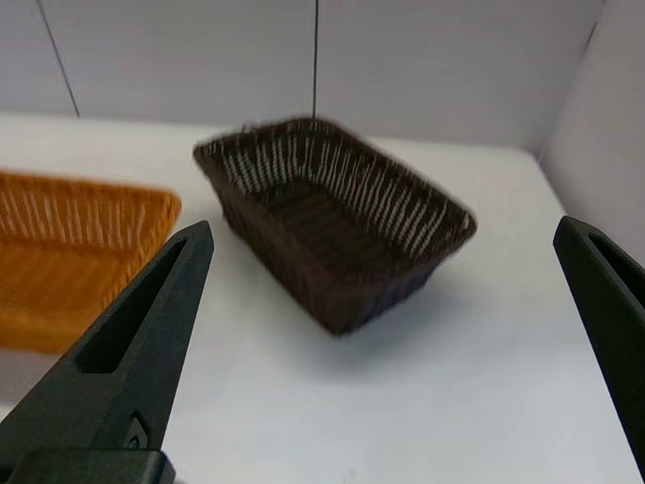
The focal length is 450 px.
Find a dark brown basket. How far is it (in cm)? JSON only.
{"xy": [334, 221], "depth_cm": 55.9}
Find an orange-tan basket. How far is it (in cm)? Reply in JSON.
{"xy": [23, 256], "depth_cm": 48.2}
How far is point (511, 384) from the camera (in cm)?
40.3
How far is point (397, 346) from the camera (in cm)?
42.8
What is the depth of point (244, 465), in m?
0.33
